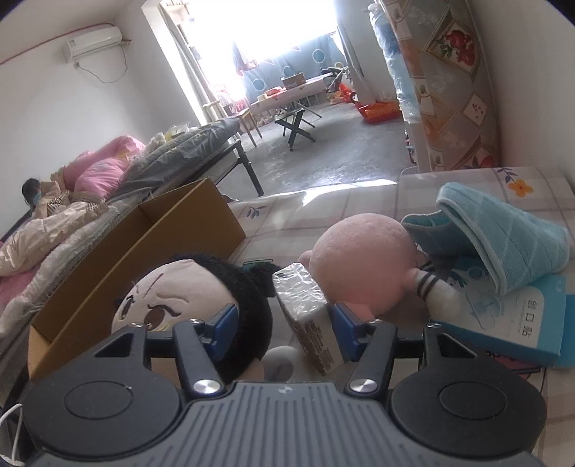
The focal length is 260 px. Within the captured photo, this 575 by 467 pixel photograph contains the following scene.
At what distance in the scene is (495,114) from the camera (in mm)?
413

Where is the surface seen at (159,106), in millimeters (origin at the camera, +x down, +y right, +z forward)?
(-1761, -1605, 2803)

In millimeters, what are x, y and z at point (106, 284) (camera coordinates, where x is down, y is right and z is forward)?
(43, -200, 249)

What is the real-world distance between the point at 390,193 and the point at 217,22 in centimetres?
401.0

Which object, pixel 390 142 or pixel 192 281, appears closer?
pixel 192 281

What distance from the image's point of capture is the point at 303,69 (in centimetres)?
317.6

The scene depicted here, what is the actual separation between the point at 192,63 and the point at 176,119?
79.7 cm

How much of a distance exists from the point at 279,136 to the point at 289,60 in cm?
152.6

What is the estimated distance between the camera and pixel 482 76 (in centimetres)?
36.5

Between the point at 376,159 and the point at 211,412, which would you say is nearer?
the point at 211,412

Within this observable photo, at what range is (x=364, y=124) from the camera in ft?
6.584

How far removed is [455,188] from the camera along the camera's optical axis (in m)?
0.151

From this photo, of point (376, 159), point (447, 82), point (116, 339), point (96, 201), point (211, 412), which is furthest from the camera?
point (376, 159)

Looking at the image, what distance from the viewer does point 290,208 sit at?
1.385 feet

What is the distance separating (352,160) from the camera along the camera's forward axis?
152.7cm

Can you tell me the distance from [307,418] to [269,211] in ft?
1.362

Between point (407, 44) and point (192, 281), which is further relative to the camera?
point (407, 44)

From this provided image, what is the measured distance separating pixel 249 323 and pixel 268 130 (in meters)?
3.321

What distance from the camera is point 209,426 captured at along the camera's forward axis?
44 mm

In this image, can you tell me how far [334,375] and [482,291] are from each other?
12.9cm

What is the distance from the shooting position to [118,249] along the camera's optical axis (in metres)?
0.492

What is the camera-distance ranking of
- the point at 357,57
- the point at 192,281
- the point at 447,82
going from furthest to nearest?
the point at 357,57 → the point at 447,82 → the point at 192,281

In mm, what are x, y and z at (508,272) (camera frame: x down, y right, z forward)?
(17, 140, 126)
